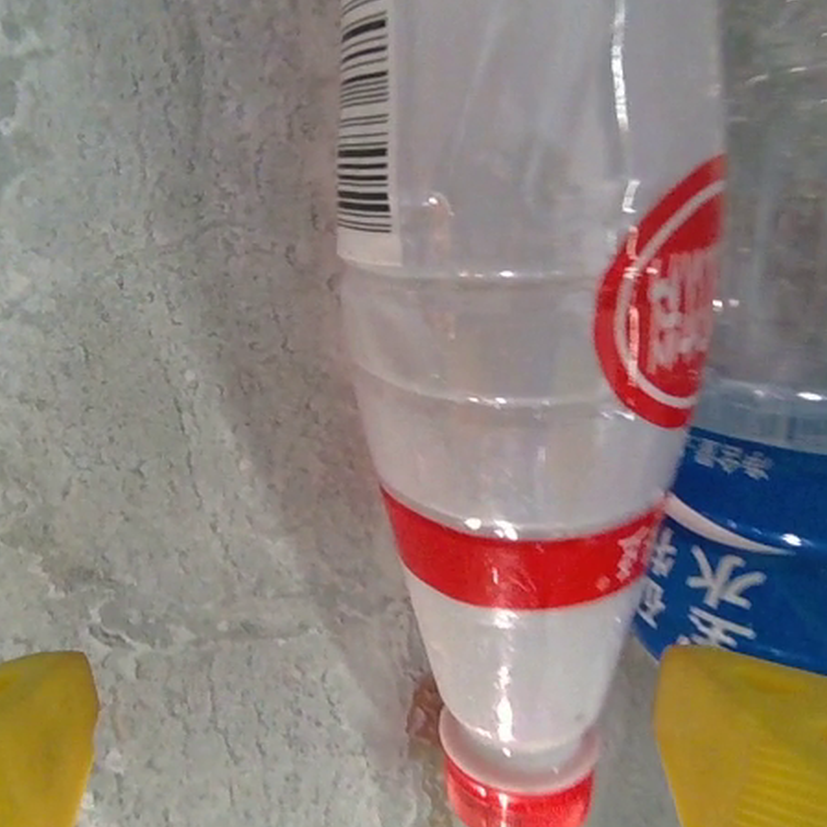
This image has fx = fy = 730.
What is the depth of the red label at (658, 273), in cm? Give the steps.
Physical size ≈ 2.8 cm
Edges: (644, 416), (666, 196)
Size in the image = sqrt((666 - 644)^2 + (416 - 196)^2) = 221 px
Depth = focal length * physical size / size in the image = 730 * 2.8 / 221 = 9.2 cm
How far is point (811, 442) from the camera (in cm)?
10.8
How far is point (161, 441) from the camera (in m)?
0.126
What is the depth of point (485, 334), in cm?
9.3
